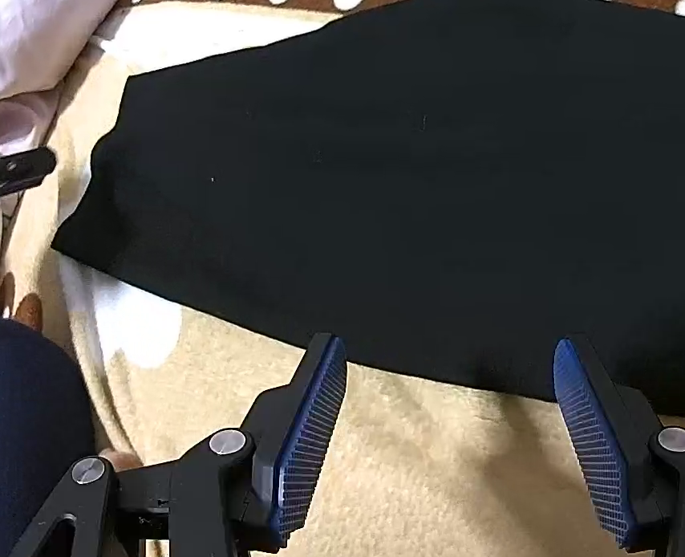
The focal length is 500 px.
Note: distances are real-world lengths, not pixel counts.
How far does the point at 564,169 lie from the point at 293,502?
0.181 m

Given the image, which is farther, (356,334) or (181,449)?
(181,449)

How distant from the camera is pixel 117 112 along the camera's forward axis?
0.373 meters

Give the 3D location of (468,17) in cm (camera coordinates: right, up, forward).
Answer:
(6.4, 14.1, 23.3)

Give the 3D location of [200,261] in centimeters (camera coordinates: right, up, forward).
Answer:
(-8.2, 0.8, 27.4)

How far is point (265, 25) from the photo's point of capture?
32.2cm

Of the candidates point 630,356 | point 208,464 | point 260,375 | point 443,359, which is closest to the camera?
point 208,464

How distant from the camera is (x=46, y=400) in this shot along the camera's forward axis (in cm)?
25.4

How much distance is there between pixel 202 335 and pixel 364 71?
0.170 metres

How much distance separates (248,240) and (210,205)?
41 millimetres

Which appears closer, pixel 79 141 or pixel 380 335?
pixel 380 335

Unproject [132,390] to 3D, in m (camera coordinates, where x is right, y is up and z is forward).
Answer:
(-0.128, -0.068, 0.274)

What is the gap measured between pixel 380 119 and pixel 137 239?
0.575 ft

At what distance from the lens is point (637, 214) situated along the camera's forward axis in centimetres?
18.0

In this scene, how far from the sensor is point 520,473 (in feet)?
0.600

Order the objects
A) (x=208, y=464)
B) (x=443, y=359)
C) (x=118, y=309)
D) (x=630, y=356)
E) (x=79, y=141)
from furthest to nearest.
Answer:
(x=79, y=141) > (x=118, y=309) > (x=443, y=359) > (x=630, y=356) > (x=208, y=464)

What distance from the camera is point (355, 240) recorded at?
0.235 meters

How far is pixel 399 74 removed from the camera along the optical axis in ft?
0.808

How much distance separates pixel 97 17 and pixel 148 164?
9.16 inches

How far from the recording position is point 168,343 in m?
0.273

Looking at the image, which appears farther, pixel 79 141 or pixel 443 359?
pixel 79 141

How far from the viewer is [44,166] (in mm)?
281

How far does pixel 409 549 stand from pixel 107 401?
19.7cm
